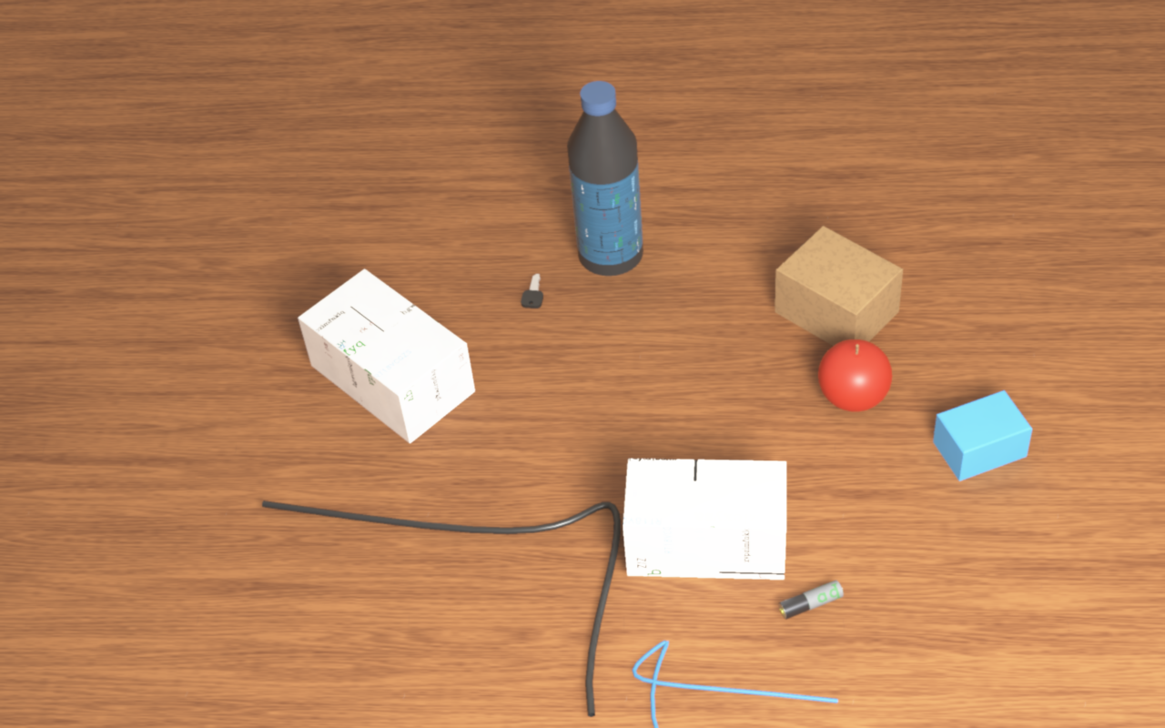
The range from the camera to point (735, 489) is 139 cm.
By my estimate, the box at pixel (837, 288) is 154 cm from the camera.
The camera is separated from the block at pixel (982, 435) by 145 cm.
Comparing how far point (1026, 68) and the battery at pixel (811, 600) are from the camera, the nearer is the battery at pixel (811, 600).
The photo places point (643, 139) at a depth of 176 cm.
